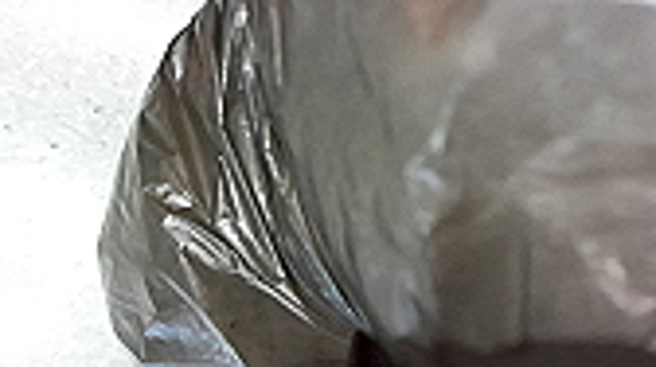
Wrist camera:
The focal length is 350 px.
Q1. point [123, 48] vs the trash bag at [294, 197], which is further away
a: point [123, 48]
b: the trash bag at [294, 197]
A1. a

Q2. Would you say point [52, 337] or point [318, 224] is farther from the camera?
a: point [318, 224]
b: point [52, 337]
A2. b

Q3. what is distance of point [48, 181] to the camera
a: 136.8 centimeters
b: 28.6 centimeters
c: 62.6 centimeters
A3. b

